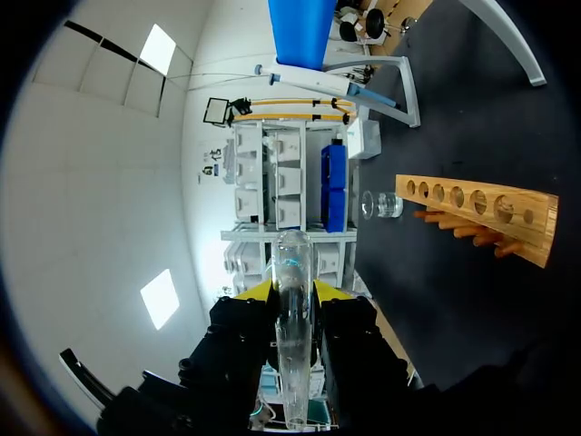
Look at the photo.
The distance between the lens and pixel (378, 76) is 41.3 cm.
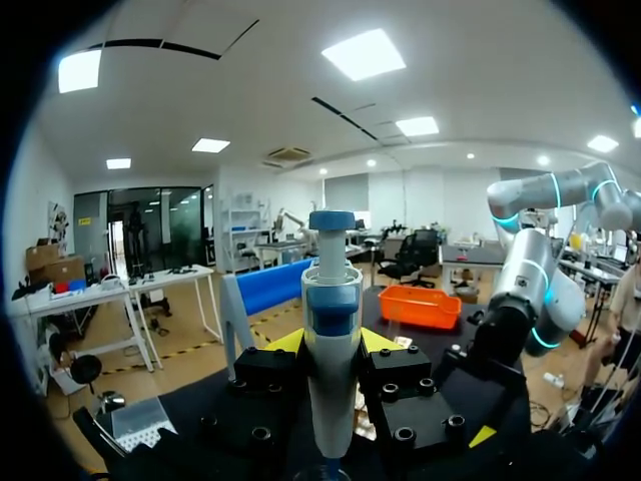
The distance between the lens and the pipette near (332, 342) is 8.3 cm.
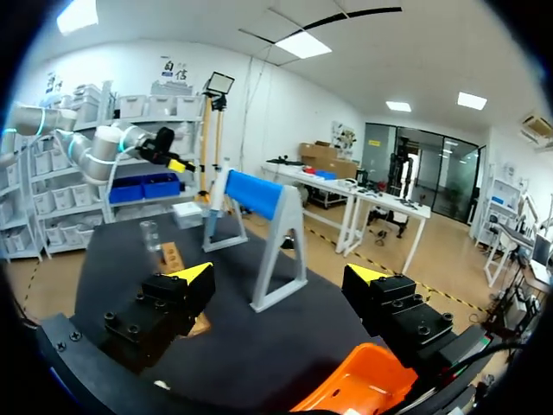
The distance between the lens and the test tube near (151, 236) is 47.1 cm.
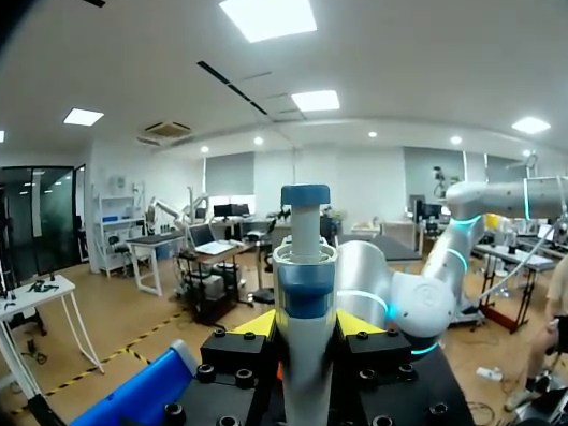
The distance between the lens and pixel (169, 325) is 194.9 cm.
